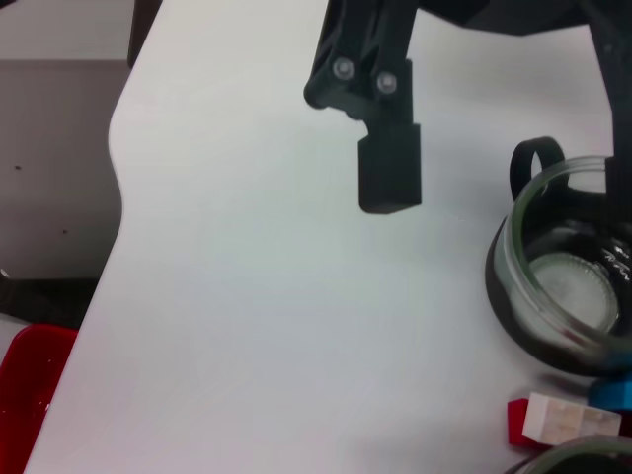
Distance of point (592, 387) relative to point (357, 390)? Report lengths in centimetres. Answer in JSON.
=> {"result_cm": 9.0}
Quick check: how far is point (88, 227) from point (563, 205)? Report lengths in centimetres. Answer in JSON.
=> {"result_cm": 73.0}
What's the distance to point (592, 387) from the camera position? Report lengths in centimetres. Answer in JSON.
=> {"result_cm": 23.2}
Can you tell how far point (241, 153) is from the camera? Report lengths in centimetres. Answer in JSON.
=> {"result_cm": 27.9}
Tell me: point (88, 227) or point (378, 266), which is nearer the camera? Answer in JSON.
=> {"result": "point (378, 266)"}
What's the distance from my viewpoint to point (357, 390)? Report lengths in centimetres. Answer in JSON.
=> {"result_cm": 23.1}
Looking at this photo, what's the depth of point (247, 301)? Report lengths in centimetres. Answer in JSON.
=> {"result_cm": 24.7}
